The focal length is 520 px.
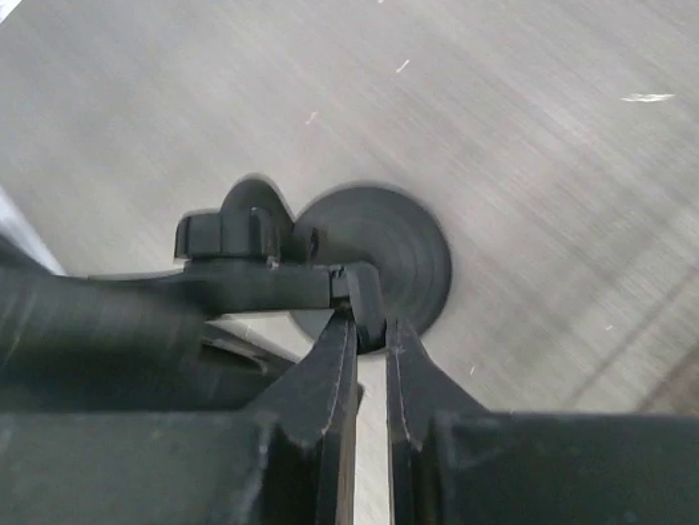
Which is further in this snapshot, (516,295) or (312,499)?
(516,295)

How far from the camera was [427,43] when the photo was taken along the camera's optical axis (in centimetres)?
36.0

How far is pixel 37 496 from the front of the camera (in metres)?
0.032

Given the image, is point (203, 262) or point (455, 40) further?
point (455, 40)

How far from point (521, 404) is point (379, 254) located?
128 mm

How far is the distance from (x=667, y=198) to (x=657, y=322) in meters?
0.076

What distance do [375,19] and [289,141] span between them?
107 mm

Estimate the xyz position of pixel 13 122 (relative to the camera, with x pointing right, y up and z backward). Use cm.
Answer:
(-27.0, 11.3, -43.5)

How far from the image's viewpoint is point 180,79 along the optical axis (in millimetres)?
404

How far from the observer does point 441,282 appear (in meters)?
0.330

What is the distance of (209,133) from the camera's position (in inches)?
15.38

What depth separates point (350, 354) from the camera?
0.112m

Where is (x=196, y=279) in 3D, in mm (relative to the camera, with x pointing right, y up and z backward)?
(-39, -4, -136)

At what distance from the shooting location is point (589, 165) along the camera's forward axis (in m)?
0.321

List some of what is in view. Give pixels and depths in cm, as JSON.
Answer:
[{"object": "knurled knob", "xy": [227, 233], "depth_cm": 14.2}]

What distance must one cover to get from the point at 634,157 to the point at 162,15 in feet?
1.192

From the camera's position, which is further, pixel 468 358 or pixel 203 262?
pixel 468 358

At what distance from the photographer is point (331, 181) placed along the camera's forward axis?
1.186 ft
